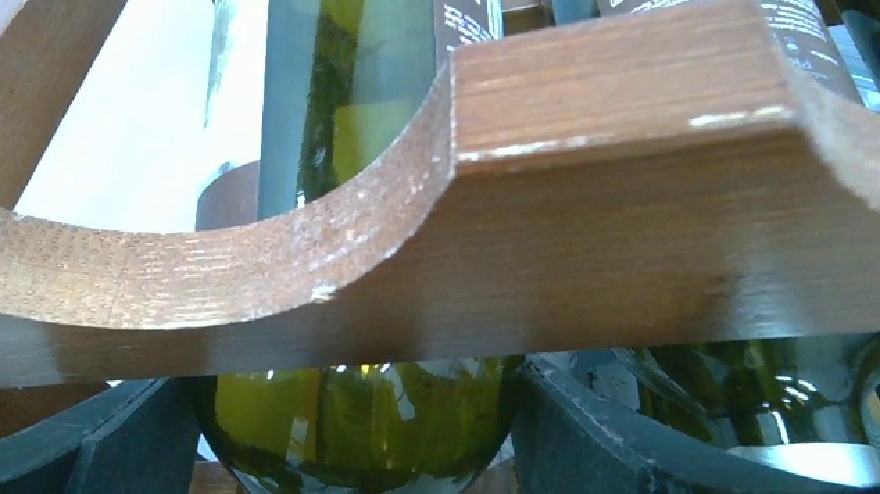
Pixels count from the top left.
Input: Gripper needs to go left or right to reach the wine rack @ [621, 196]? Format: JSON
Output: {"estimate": "right"}
